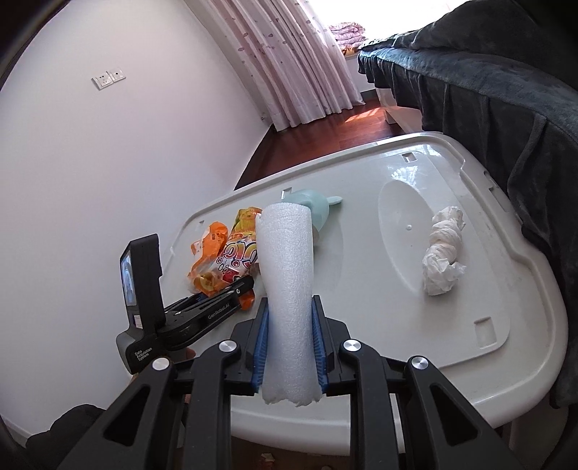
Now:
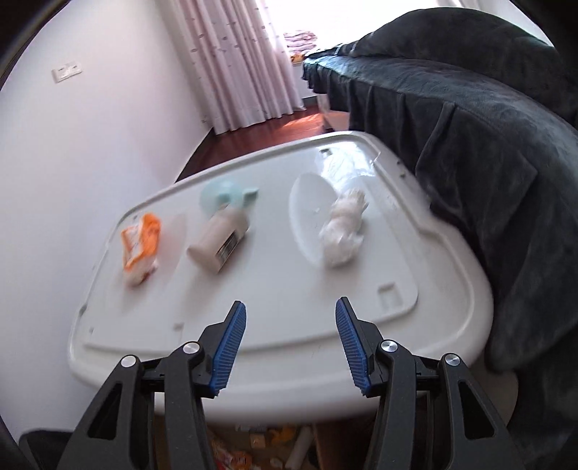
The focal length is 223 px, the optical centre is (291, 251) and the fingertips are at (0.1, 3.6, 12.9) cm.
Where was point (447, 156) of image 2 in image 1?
[539, 175]
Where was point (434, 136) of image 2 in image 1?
[526, 152]
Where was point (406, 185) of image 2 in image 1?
[496, 200]
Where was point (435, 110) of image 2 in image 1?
[525, 121]
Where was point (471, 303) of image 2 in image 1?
[552, 340]
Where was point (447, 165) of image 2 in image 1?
[539, 185]
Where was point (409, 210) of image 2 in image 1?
[503, 232]
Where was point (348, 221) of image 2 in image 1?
[451, 246]
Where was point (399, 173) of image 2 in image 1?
[488, 185]
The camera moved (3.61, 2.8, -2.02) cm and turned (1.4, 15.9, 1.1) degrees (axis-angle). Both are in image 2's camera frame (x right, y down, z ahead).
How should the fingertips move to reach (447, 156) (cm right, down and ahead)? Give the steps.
Match in image 1: (539, 175)
Lens distortion: too large to triangulate
Depth by eye: about 18.6 cm
Right of the camera: about 17.3 cm
Down from the camera: about -10.5 cm
From the fingertips = (right, down, depth) - fingertips = (17.3, -10.5, 18.6) - (0.1, 3.6, 12.9) = (17.2, -14.1, 5.7) cm
If I closed now, would that point be between the fingertips? no
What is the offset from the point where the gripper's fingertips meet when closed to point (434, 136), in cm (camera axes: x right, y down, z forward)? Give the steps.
Match in image 1: (526, 152)
Lens distortion: too large to triangulate
Depth by eye: about 18.7 cm
Right of the camera: about 15.9 cm
Down from the camera: about -12.9 cm
From the fingertips = (right, down, depth) - fingertips = (15.9, -12.9, 18.7) - (0.1, 3.6, 12.9) = (15.8, -16.5, 5.8) cm
If I closed now, would that point be between the fingertips? no
